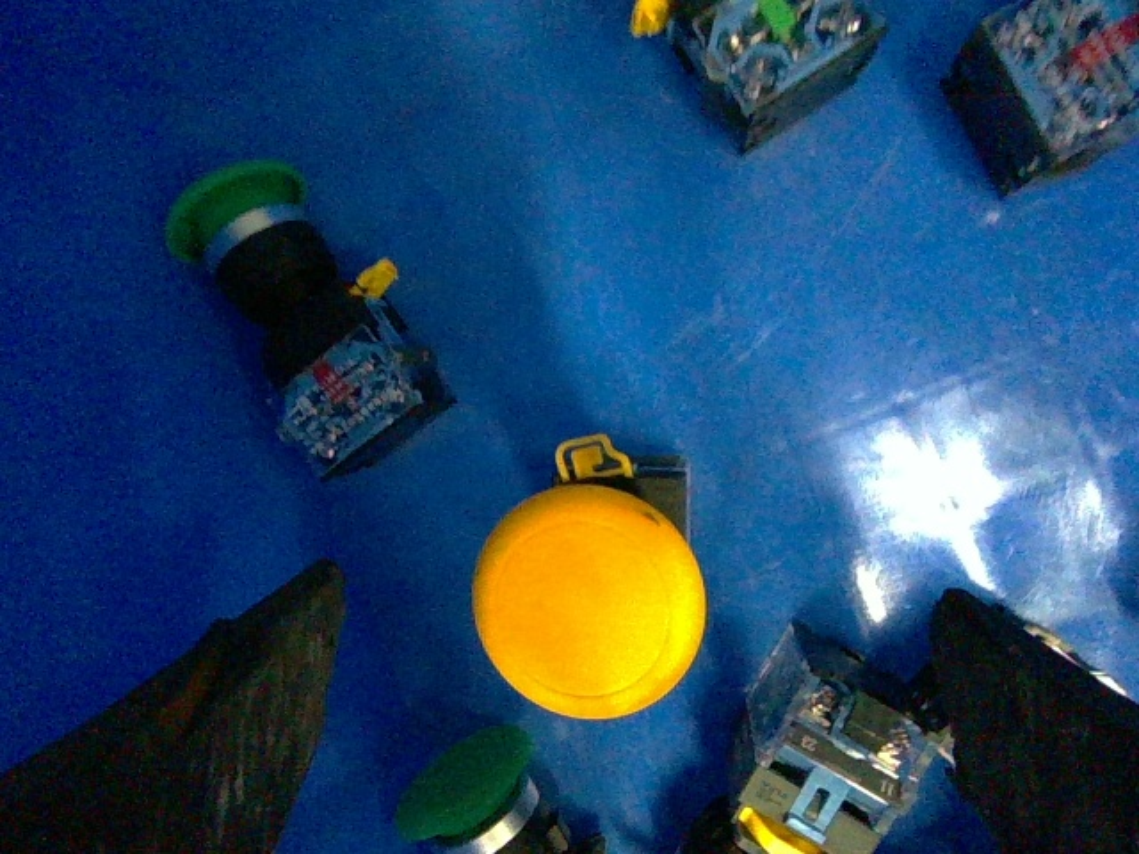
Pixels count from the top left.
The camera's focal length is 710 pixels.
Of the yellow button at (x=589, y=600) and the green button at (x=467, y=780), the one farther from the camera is the green button.
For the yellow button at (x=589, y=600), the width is 1.5 in.
